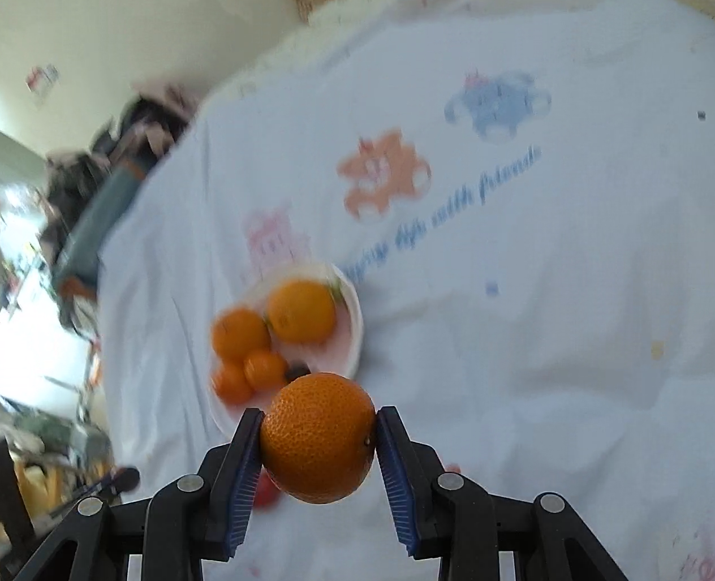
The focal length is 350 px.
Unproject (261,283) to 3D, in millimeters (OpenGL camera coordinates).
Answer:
(-110, 9, -390)

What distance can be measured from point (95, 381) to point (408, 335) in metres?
2.65

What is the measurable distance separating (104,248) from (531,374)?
715 mm

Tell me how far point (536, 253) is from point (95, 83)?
5.882ft

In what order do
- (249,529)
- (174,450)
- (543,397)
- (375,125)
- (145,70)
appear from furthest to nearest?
1. (145,70)
2. (375,125)
3. (174,450)
4. (249,529)
5. (543,397)

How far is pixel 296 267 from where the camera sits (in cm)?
37.0

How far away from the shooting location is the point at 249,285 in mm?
428

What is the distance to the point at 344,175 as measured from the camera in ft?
1.36

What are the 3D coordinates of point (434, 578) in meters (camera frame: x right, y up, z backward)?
(0.055, -0.176, -0.159)

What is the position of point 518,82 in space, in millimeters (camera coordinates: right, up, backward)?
(193, 247, -325)

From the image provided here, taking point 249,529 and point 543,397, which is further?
point 249,529

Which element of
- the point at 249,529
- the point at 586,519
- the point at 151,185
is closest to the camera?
the point at 586,519

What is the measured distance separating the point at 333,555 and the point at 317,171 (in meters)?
0.44

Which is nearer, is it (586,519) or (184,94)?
(586,519)

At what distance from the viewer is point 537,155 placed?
0.27 metres

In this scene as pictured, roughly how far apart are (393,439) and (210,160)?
0.70m

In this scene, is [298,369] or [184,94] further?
[184,94]

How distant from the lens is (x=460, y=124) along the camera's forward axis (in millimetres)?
346

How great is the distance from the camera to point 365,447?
10.1cm

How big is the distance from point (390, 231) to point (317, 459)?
0.881ft

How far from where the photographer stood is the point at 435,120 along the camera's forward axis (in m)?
0.37

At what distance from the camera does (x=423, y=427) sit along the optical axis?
0.23 meters

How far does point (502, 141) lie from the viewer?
303mm
